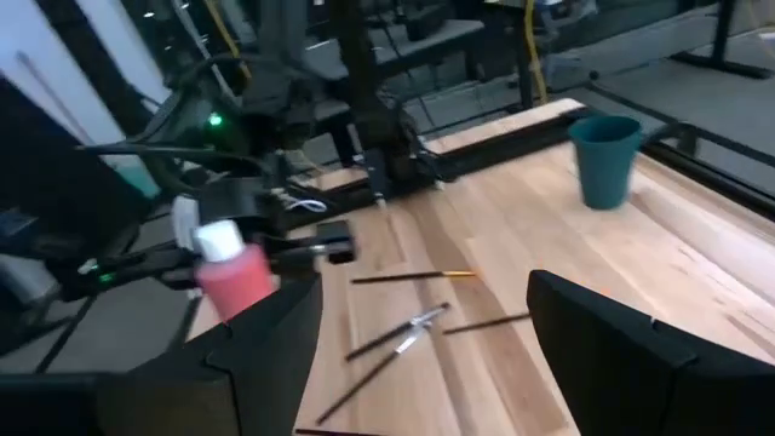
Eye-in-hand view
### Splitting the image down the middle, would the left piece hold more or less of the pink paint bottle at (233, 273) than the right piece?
More.

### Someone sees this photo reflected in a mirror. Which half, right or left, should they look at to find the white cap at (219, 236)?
Right.

